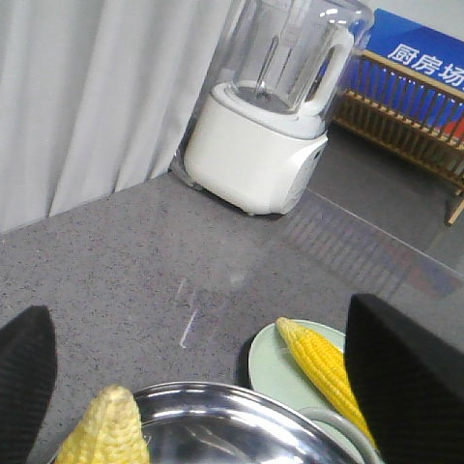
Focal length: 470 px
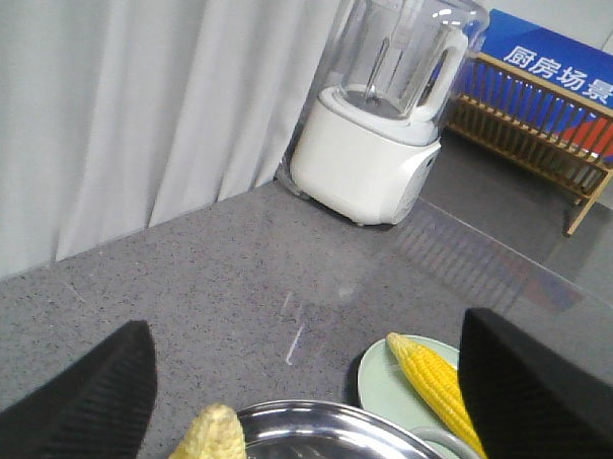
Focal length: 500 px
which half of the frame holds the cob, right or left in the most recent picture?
Left.
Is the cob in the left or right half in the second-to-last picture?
Left.
